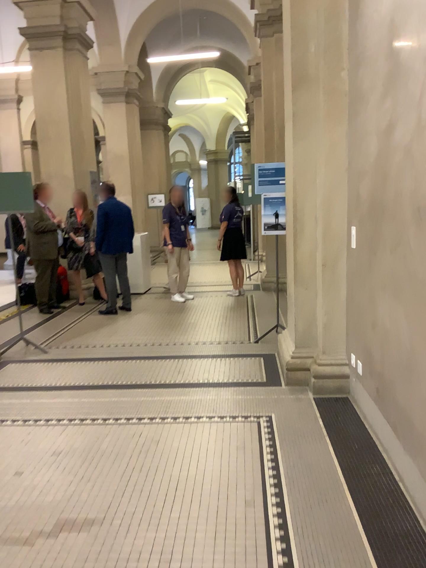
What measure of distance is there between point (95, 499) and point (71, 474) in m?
0.30

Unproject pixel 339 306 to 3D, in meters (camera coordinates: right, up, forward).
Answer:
(0.94, -0.21, 3.49)

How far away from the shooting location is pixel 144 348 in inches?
184

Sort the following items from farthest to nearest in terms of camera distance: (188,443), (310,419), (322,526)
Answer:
(310,419), (188,443), (322,526)

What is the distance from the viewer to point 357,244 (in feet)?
10.1

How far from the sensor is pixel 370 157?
267cm

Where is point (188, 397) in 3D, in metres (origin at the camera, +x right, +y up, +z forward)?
(-0.18, -0.90, 3.57)

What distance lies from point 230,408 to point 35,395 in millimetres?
1531

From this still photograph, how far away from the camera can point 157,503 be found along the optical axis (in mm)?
2275

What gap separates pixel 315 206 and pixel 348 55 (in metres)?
1.01

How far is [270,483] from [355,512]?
1.41 ft

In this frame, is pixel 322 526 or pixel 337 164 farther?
pixel 337 164

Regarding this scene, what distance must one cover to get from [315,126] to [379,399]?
188cm

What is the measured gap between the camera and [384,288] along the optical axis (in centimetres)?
253

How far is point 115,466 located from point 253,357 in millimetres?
1869

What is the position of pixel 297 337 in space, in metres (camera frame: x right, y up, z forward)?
(0.68, -0.48, 3.79)

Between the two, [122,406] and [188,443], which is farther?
[122,406]

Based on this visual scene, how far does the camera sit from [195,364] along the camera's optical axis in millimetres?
4184

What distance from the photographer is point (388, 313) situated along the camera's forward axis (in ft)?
8.12

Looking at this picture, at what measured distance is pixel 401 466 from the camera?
92.7 inches

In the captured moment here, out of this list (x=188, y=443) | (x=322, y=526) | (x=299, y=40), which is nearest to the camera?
(x=322, y=526)

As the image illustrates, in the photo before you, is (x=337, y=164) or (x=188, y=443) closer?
(x=188, y=443)

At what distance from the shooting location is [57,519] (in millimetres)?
2191
